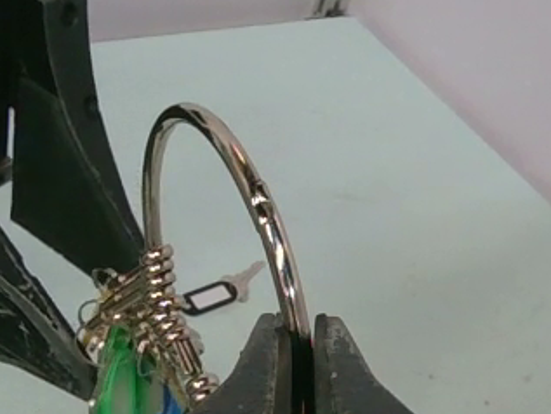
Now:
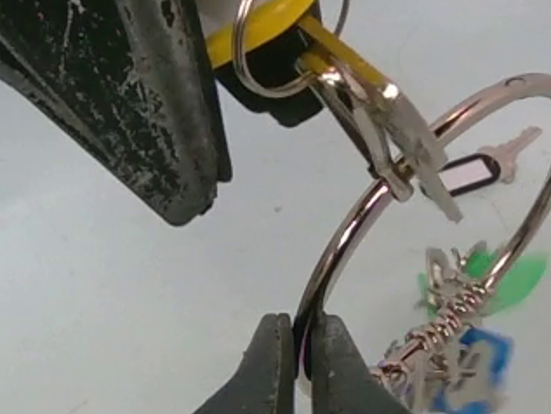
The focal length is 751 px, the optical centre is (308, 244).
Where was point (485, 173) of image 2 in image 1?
[226, 294]
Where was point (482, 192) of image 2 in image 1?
[225, 308]
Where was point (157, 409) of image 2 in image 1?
out of view
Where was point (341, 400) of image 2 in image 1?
on the gripper
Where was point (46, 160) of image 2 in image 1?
out of view
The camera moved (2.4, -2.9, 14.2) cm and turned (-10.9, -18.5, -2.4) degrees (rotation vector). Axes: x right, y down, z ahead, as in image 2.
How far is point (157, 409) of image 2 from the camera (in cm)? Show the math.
In image 1: out of view, so can't triangulate
Estimated depth: about 35.2 cm
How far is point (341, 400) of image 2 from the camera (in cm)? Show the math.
In image 1: it moves with the camera, so can't triangulate
Estimated depth: about 9.7 cm
